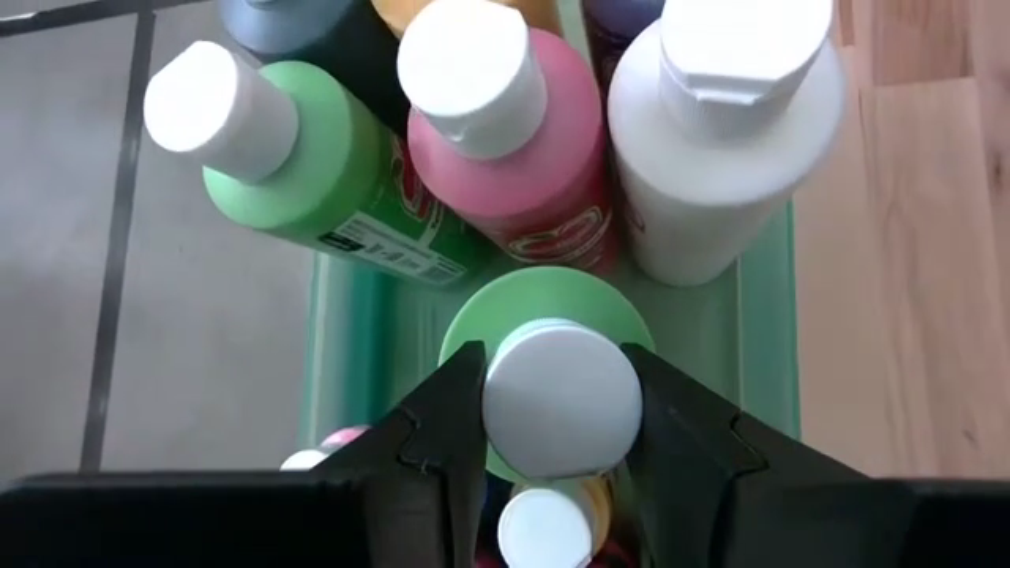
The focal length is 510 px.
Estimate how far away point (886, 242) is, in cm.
21.8
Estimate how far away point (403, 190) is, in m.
0.161
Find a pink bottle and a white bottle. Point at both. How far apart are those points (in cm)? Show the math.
Pink bottle: at (515, 134), depth ≈ 10.7 cm
White bottle: at (718, 134), depth ≈ 9.9 cm
Difference across the image ≈ 4.0 cm
Depth difference = 10.7 - 9.9 = 0.8 cm
Distance = √(difference across the image² + depth difference²) = √(4.0² + 0.8²) = 4.1 cm
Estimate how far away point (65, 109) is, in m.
1.594
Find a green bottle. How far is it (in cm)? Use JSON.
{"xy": [556, 395], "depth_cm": 8.5}
